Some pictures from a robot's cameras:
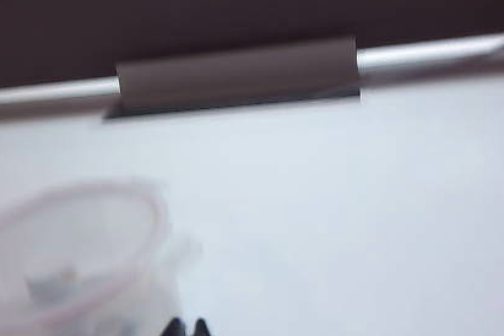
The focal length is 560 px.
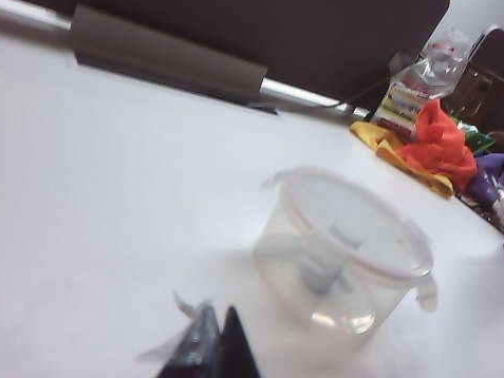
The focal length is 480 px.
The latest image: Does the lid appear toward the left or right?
right
